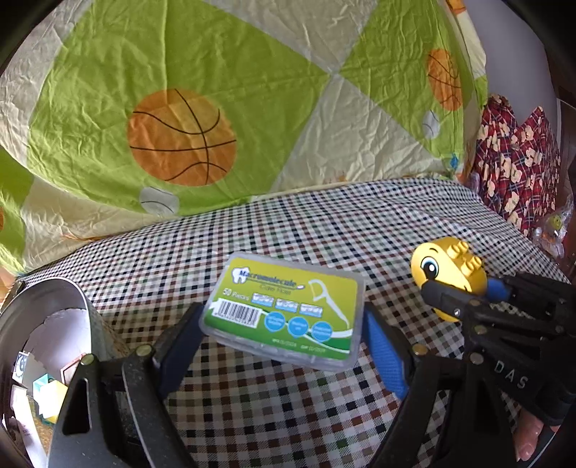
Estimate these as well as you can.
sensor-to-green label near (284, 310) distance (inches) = 4
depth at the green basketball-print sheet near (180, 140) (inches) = 10
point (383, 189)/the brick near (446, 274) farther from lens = point (383, 189)
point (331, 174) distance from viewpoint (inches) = 15
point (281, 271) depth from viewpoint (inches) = 5
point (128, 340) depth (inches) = 6
